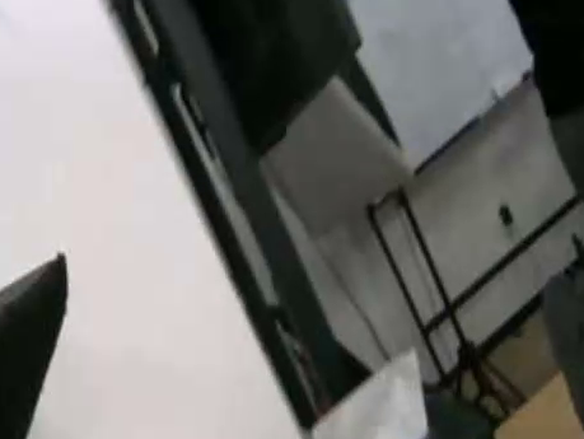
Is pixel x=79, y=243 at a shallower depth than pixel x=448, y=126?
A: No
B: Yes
B
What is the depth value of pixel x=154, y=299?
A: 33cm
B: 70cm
B
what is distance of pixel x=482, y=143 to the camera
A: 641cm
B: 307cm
B
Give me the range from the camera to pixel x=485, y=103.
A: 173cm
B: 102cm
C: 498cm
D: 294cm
D
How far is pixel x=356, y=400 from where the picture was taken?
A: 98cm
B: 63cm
B
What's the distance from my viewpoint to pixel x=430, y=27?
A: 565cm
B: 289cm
B
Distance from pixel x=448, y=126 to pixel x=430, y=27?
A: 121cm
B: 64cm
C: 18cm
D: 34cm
D
